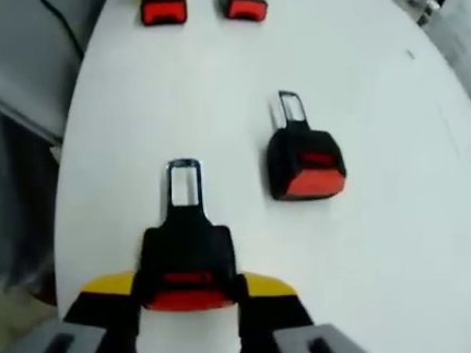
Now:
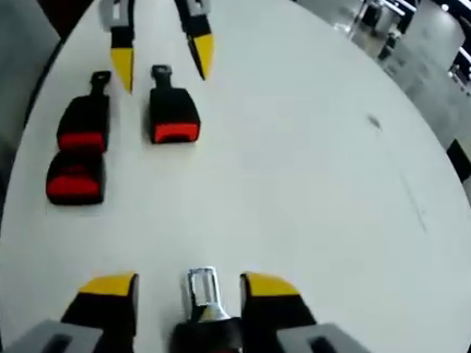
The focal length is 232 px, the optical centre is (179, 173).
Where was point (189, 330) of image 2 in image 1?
[286, 134]
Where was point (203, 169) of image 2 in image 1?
[272, 40]
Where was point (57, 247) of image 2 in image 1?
[142, 80]
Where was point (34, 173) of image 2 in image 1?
[114, 35]
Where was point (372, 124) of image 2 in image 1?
[407, 57]
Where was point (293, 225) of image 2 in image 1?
[352, 93]
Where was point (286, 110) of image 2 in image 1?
[333, 22]
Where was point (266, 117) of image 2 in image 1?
[316, 21]
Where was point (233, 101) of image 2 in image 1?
[287, 6]
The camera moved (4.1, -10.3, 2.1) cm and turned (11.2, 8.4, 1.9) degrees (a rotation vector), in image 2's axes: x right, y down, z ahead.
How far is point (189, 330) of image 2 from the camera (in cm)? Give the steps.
Same point in image 1: (286, 134)
Lens distortion: too large to triangulate
Depth ≈ 12.8 cm
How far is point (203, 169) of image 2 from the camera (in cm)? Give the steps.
Same point in image 1: (272, 40)
Lens distortion: too large to triangulate
Depth ≈ 22.8 cm
